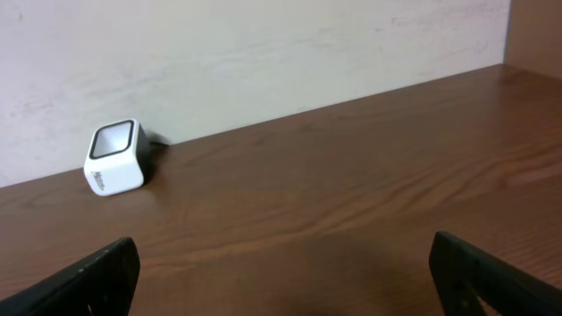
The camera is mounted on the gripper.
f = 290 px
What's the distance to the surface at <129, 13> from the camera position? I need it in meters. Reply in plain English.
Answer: The estimated depth of the surface at <129, 13> from the camera is 0.483 m.
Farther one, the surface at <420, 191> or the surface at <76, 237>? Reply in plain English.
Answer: Comparing how far the surface at <420, 191> and the surface at <76, 237> are from the camera, the farther is the surface at <76, 237>.
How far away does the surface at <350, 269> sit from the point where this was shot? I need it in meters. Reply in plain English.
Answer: The z-distance from the camera to the surface at <350, 269> is 0.275 m.
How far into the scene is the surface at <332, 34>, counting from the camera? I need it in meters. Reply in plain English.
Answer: The surface at <332, 34> appears at a camera distance of 0.543 m.
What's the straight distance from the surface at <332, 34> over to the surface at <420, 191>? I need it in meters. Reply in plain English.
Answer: Straight-line distance, the surface at <332, 34> to the surface at <420, 191>: 0.345 m.
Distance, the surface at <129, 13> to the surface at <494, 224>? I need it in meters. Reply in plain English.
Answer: The vector from the surface at <129, 13> to the surface at <494, 224> has a length of 0.595 m.
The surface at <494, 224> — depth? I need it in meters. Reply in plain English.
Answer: The surface at <494, 224> sits 0.284 m from the camera.
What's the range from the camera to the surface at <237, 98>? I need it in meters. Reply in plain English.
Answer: Seen from the camera, the surface at <237, 98> lies at a depth of 0.581 m.
